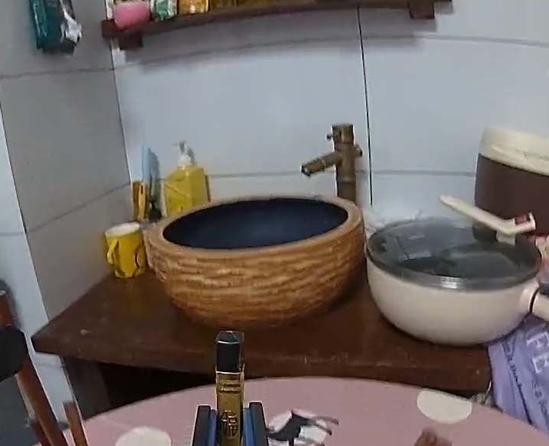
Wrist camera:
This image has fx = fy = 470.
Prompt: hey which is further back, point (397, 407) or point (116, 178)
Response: Point (116, 178)

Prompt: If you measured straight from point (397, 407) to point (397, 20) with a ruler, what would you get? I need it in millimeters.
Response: Around 773 mm

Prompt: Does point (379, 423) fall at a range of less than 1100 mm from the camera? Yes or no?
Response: Yes

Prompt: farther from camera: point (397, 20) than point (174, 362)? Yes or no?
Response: Yes

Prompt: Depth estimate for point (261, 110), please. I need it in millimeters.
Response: Around 1047 mm

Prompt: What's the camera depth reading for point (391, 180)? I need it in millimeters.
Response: Around 1026 mm

